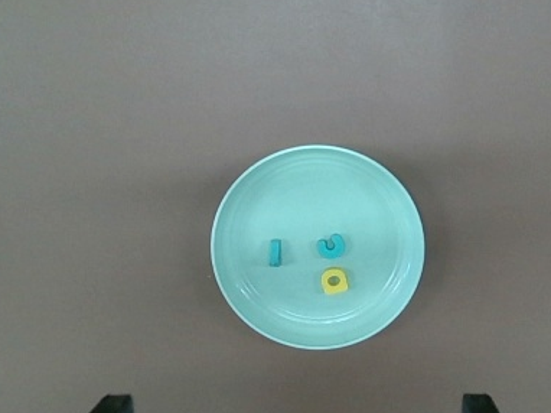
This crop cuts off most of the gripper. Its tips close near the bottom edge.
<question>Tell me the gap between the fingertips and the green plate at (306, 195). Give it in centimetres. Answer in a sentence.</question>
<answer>From the end effector fingertips to the green plate at (306, 195) it is 36.9 centimeters.</answer>
